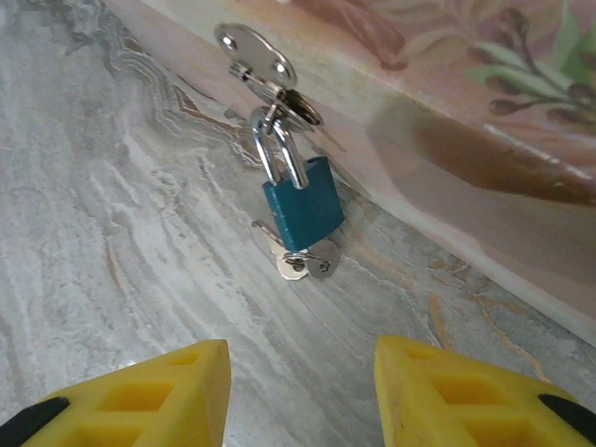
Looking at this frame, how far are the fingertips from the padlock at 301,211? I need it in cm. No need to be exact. 5
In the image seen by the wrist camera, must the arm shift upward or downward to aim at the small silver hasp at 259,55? up
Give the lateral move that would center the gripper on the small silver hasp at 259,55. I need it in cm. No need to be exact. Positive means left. 1
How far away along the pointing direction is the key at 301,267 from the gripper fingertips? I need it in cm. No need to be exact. 5
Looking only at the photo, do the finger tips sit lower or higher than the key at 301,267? lower
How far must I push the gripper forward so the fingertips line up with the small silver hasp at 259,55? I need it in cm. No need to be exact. 2
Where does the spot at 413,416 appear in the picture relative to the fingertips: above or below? below
